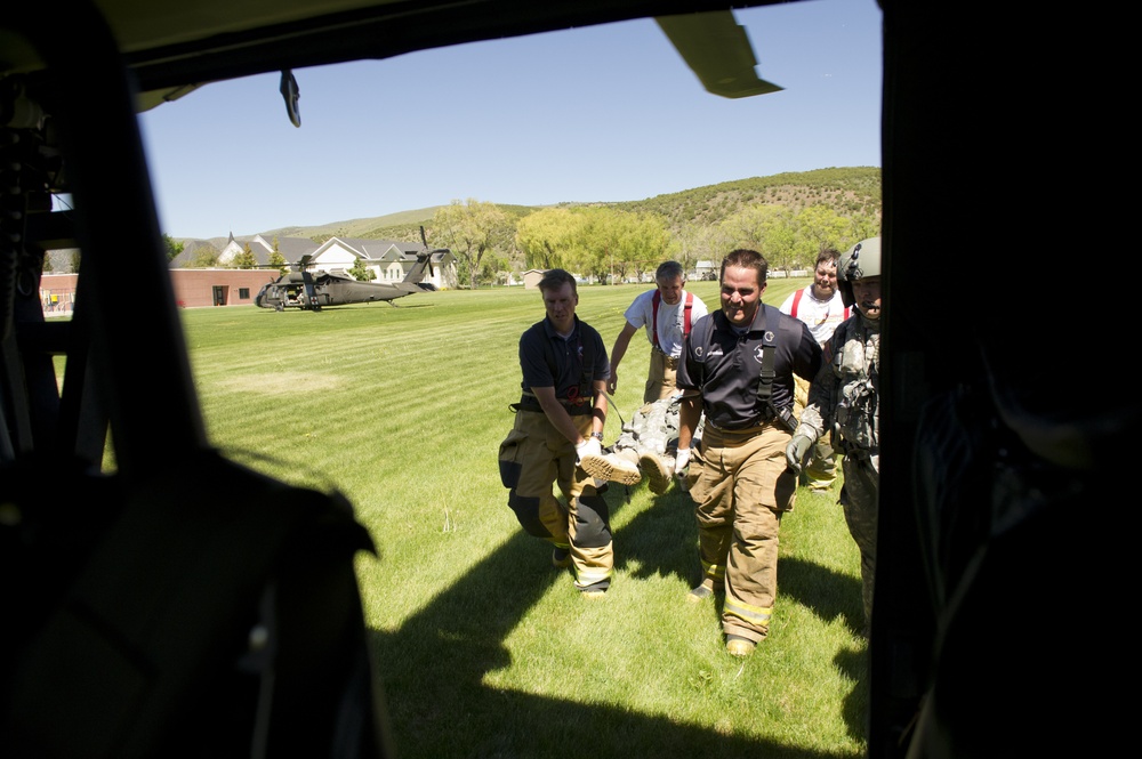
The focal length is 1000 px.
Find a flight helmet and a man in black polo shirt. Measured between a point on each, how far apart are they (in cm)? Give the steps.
Flight helmet: pixel (858, 267), depth ≈ 425.2 cm
Man in black polo shirt: pixel (741, 442), depth ≈ 438.6 cm
Gap in the image plane ≈ 89.1 cm
Depth gap = 438.6 - 425.2 = 13.4 cm
Distance = √(gap in the image plane² + depth gap²) = √(89.1² + 13.4²) = 90.1 cm
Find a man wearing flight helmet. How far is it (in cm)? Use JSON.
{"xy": [851, 405], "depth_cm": 425.7}
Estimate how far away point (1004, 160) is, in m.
3.755
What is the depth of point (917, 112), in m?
3.760
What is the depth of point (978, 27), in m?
3.747
